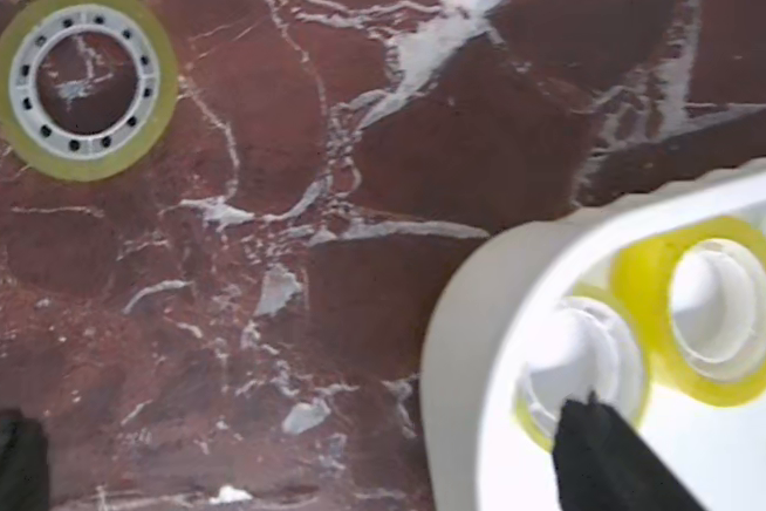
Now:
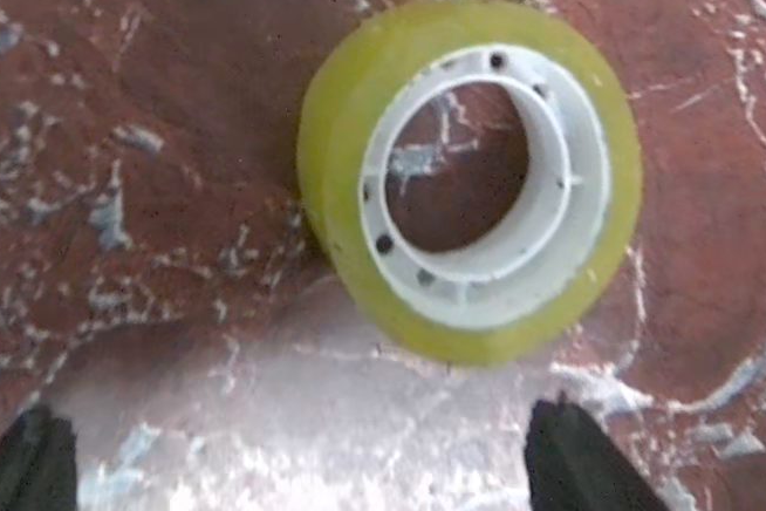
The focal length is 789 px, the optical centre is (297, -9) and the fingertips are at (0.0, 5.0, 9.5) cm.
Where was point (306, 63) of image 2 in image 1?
out of view
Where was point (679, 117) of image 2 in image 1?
[239, 42]
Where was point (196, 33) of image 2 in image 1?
out of view
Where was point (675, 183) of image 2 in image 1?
[243, 81]
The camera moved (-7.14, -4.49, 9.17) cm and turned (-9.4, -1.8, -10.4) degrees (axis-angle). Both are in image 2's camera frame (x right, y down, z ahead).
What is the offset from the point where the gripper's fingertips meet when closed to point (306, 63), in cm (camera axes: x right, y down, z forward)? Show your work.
In image 1: out of view, so can't triangulate
Depth ≈ 11.6 cm
Right of the camera = (x - centre x) * depth / focal length = (306 - 297) * 11.6 / 789 = 0.1 cm
Down from the camera = (y - centre y) * depth / focal length = (63 - (-9)) * 11.6 / 789 = 1.1 cm
Offset = (right, down, depth) - fingertips = (0.1, 1.1, 11.6) - (0.0, 5.0, 9.5) = (0.1, -3.9, 2.1) cm
Would closing now pinch that exact spot? no
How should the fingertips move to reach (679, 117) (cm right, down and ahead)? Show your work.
In image 1: (239, 42)
Lens distortion: small
Corrected for the turn = (239, 42) rotated by (9.4, 1.8, 10.4) degrees = (267, -96)
Disparity in x = 267 - 679 = -412 px
Pixels from centre = 267 - 297 = -30 px
Depth = (focal length * move right - pixels from centre * move ahead) / disparity = (789 * (-7.14) - (-30) * 9.17) / (-412) = (-5633.46 - (-275.1)) / (-412) = -5358.36 / (-412) = 13.0 cm
Right of the camera ≈ 6.3 cm
Down from the camera ≈ 1.9 cm
Offset = (right, down, depth) - fingertips = (6.3, 1.9, 13.0) - (0.0, 5.0, 9.5) = (6.3, -3.1, 3.5) cm
Would closing now pinch that exact spot? no
